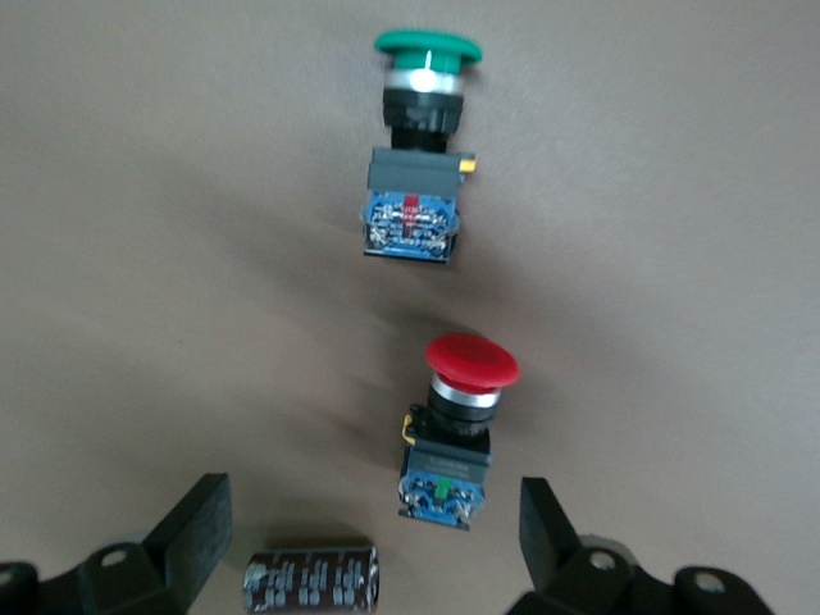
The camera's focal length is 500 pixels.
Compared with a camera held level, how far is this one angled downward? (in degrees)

75

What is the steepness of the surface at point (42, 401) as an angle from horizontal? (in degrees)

0

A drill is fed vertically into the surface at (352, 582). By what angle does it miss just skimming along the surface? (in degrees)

48

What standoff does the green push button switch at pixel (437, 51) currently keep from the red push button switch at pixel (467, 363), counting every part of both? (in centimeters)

10

